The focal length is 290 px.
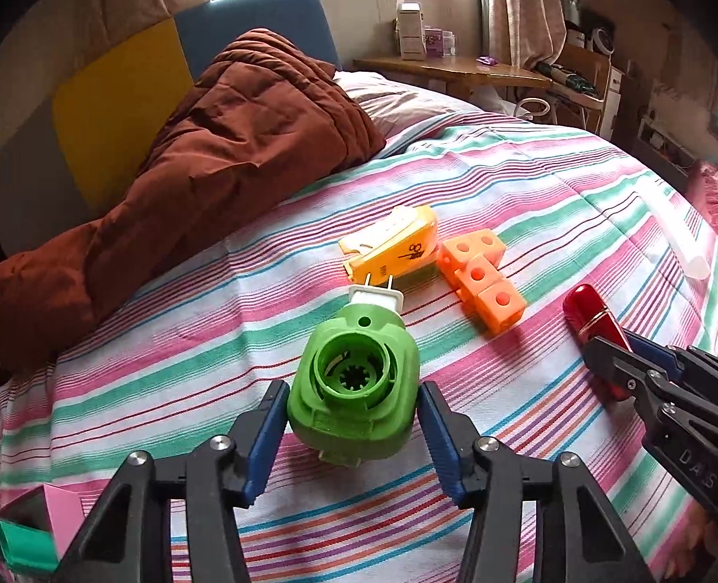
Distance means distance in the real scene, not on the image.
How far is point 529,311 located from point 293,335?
14.0 cm

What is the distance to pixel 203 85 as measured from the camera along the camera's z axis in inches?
11.68

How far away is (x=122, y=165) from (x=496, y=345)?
75.3 cm

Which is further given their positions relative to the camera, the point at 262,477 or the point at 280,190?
the point at 280,190

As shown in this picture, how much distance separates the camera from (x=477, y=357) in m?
0.141

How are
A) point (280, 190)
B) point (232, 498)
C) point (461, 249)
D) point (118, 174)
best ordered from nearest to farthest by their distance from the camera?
point (232, 498) → point (461, 249) → point (280, 190) → point (118, 174)

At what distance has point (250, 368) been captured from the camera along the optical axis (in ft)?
0.479

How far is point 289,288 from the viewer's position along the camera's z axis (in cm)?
18.0

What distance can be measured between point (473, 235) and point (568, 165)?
24.6 cm

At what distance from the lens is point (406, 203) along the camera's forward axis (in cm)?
22.4

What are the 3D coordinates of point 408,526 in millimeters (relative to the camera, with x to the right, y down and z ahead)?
(22, 98, 92)

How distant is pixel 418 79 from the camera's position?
2.201 feet

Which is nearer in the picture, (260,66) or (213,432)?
(213,432)

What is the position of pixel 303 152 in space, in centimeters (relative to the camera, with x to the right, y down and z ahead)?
(-4.7, -12.1, 23.1)

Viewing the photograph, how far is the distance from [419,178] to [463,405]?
0.196m

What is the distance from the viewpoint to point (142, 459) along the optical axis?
0.184 feet

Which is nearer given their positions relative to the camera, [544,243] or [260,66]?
[544,243]

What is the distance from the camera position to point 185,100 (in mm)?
312

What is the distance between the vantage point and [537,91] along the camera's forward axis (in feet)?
2.340

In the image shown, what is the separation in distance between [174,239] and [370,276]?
0.154 meters

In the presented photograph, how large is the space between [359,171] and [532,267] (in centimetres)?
17.7

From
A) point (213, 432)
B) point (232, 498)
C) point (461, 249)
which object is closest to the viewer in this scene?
point (232, 498)

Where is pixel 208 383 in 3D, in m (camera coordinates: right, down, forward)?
(-0.085, 0.051, 0.143)
